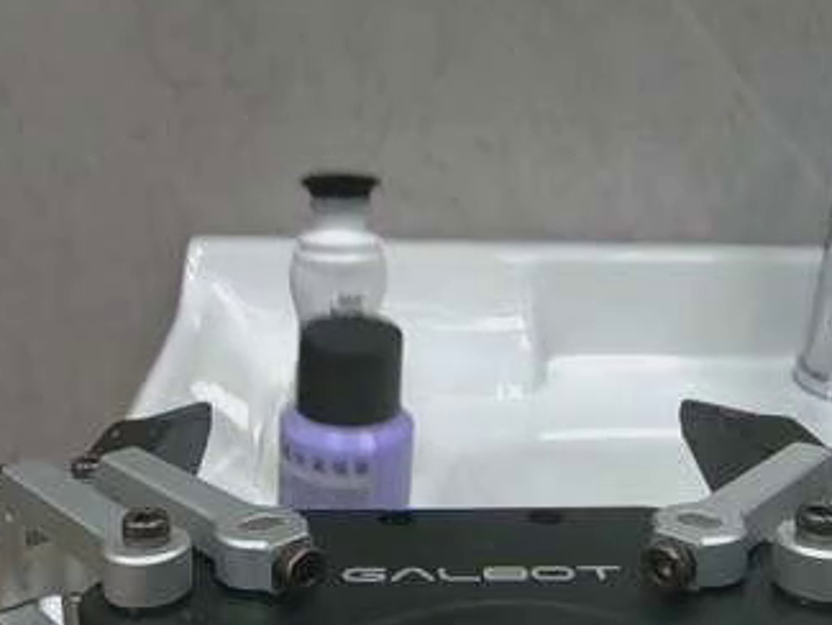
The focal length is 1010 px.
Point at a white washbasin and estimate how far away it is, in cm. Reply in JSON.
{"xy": [554, 357], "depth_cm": 61.7}
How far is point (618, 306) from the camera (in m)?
0.619
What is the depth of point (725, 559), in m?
0.125
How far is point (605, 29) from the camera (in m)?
0.612
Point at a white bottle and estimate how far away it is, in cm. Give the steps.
Pixel: (336, 265)
Edges: (295, 247), (382, 247)
Size in pixels = 382 - 295 = 87 px
Real size ≈ 3.7 cm
Depth = focal length × real size / size in pixels = 1010 × 3.7 / 87 = 43.0 cm
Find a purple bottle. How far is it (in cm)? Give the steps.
Pixel: (344, 431)
Edges: (285, 412), (403, 412)
Size in pixels = 403 - 285 = 118 px
Real size ≈ 4.0 cm
Depth = focal length × real size / size in pixels = 1010 × 4.0 / 118 = 34.2 cm
